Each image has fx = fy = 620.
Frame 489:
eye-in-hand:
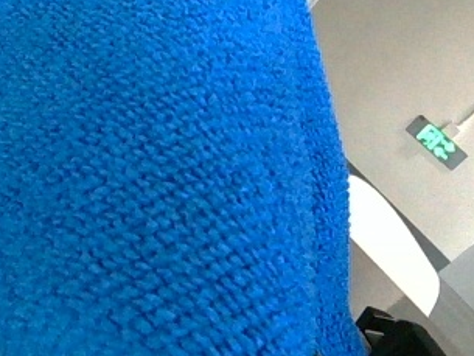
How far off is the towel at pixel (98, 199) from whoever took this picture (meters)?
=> 0.072 metres
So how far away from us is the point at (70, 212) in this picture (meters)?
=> 0.072 metres
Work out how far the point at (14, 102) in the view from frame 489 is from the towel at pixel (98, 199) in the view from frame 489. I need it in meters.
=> 0.025 metres
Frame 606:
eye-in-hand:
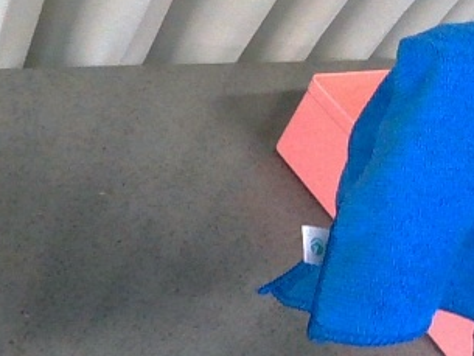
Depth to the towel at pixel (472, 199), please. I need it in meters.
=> 0.345 metres
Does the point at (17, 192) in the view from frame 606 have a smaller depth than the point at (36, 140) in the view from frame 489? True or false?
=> false
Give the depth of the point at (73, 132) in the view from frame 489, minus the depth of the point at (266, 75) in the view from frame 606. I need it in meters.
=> -0.825 metres
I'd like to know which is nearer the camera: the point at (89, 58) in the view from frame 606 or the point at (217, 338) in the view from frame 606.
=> the point at (217, 338) in the view from frame 606
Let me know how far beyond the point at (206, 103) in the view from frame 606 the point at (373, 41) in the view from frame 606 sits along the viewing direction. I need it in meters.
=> 0.275 metres
